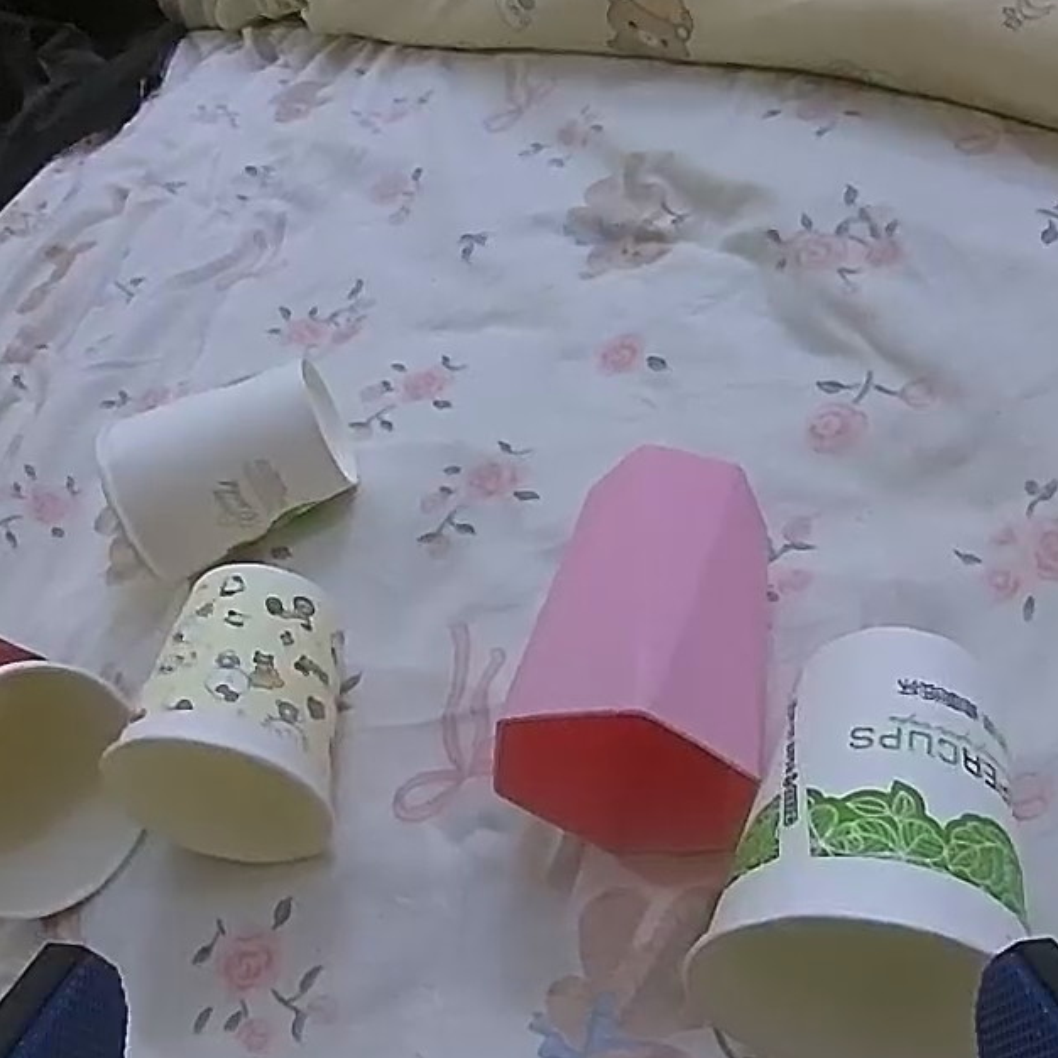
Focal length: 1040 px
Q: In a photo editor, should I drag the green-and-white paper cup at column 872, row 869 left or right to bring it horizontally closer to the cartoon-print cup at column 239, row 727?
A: Left
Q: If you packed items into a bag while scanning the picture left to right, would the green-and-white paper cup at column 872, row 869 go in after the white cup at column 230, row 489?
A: Yes
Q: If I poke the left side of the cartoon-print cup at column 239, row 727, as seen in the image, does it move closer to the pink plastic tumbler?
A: Yes
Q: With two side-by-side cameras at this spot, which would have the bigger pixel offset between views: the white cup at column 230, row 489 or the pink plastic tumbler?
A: The pink plastic tumbler
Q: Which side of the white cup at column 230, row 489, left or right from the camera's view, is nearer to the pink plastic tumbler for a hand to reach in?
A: Right
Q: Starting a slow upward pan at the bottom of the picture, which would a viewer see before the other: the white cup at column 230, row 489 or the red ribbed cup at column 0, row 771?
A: The red ribbed cup
